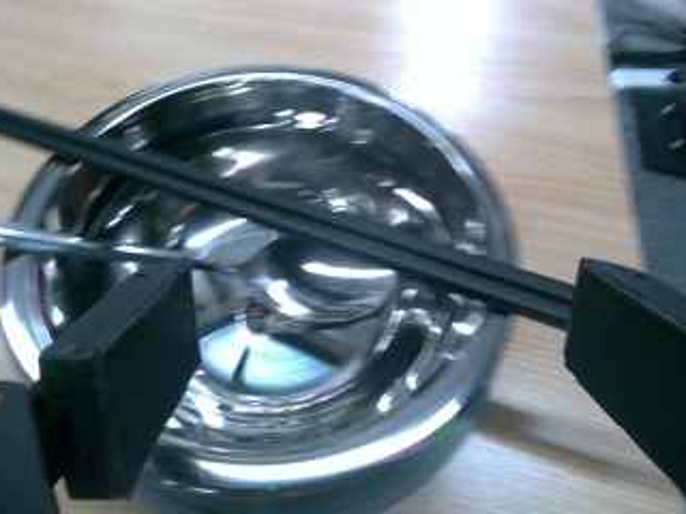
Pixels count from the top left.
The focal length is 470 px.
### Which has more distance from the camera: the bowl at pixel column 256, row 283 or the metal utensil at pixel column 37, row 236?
The bowl.

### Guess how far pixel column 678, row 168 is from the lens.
114.5 cm.

